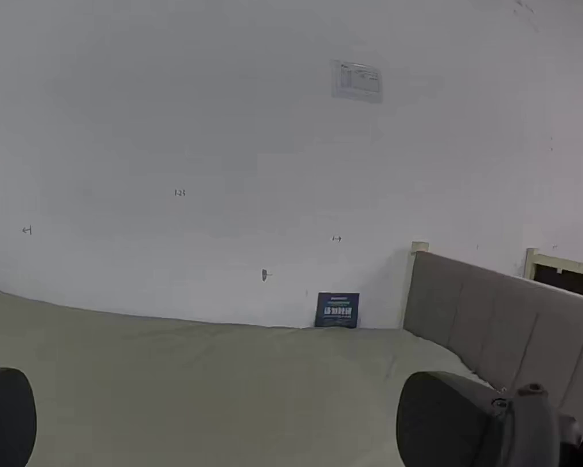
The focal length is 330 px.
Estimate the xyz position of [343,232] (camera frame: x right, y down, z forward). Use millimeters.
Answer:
(203, -4, 1272)

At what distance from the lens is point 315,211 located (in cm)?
124.2

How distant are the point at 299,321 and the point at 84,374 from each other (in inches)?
32.40

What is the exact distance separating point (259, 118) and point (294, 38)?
384 mm

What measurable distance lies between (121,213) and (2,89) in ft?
2.708

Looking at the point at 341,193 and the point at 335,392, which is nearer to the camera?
the point at 335,392

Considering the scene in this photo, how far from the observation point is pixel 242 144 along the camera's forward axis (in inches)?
45.77

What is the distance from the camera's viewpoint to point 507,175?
143.6 centimetres

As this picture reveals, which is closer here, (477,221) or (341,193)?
(341,193)

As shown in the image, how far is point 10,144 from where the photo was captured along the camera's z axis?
0.951 m

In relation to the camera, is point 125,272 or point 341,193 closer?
point 125,272

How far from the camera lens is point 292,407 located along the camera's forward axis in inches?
26.48

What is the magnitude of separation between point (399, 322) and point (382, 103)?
36.04 inches

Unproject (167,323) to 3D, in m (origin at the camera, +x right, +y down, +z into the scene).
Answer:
(-0.420, 0.319, 1.050)

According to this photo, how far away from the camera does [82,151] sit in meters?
1.032

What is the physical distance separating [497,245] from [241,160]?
129.8 centimetres

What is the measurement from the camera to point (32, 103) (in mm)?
958

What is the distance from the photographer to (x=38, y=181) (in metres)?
0.999

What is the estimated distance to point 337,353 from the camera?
3.216 ft

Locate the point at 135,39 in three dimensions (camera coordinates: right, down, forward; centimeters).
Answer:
(-58.6, -77.7, 103.2)

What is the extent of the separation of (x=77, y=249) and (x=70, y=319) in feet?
0.982
